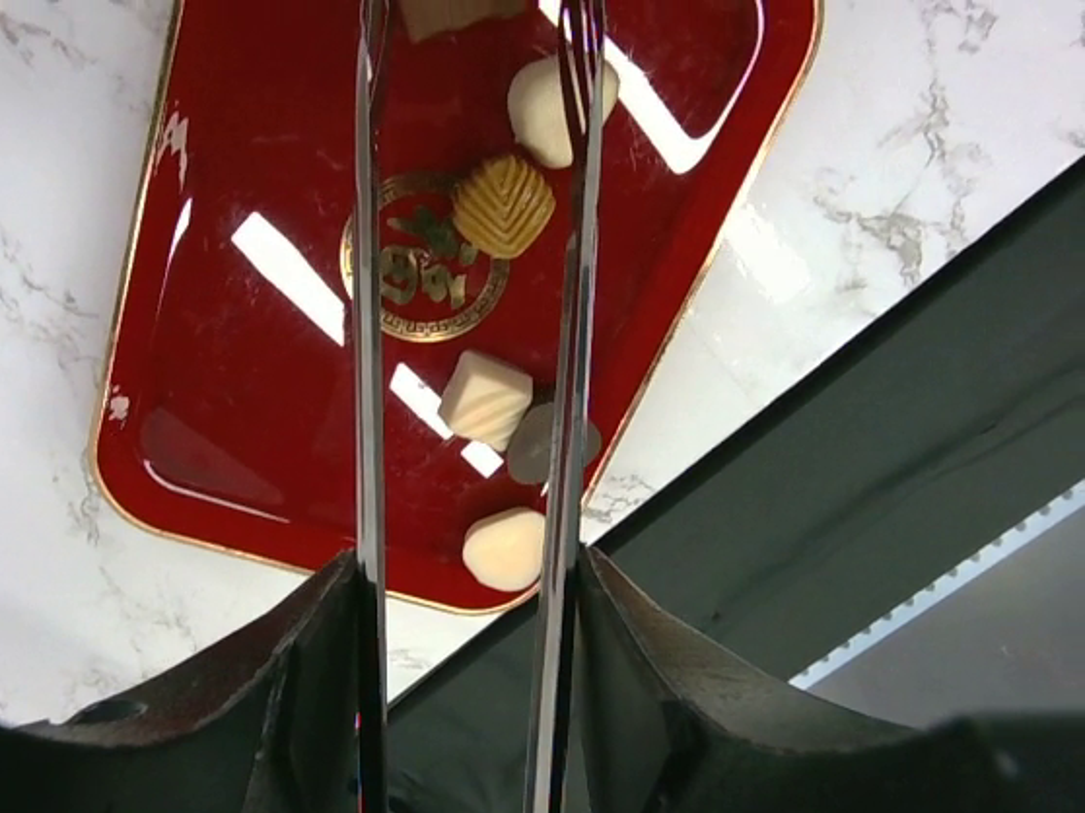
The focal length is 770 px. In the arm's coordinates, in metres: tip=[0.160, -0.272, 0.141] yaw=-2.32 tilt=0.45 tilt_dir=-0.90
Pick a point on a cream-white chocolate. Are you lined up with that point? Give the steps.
Cream-white chocolate: at (504, 543)
Going straight down, the gripper lands at: (442, 365)
Error right in the picture ≈ 0.020 m
Error up in the picture ≈ -0.064 m
Picture right, in the arm's axes = (cos(yaw), sin(yaw)) = (cos(-2.32), sin(-2.32)) = (-0.681, -0.732)
Picture up, in the arm's axes = (-sin(yaw), cos(yaw)) = (0.732, -0.681)
Move = error right * picture right + error up * picture up = 0.020 * (-0.681, -0.732) + (-0.064) * (0.732, -0.681) = (-0.060, 0.029) m
Goal = tip + move = (0.160, -0.272) + (-0.060, 0.029) = (0.100, -0.243) m
Length of the move = sqrt((-0.060)^2 + 0.029^2) = 0.067 m
Lined up (within 0.02 m)? 0.067 >= 0.02, so no
